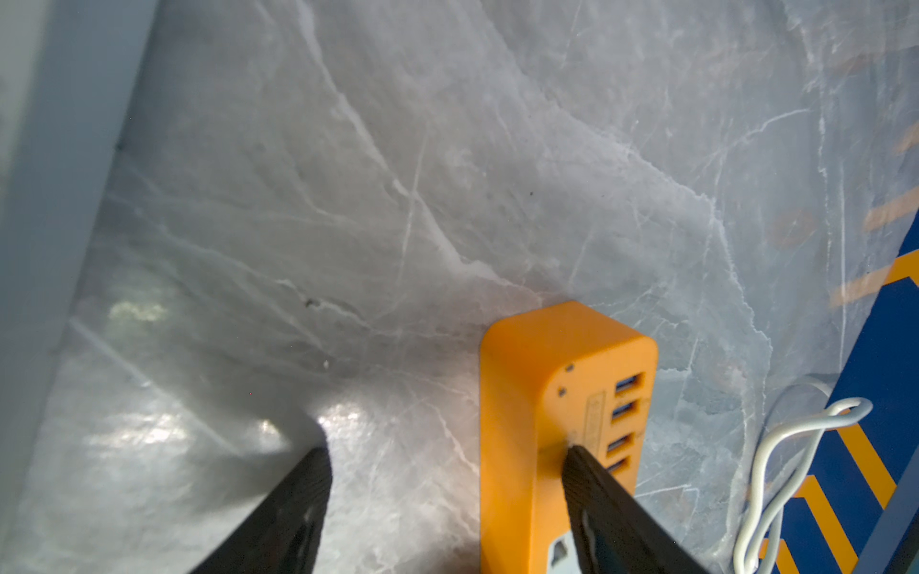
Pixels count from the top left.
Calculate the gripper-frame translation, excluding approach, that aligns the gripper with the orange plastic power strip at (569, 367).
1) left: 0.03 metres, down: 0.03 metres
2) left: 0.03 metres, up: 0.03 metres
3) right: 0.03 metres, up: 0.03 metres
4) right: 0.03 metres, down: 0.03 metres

3

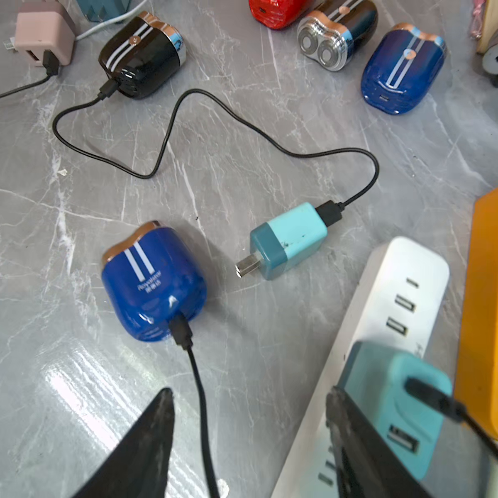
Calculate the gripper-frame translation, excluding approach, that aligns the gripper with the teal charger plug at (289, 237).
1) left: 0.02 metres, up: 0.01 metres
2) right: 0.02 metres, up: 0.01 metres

2

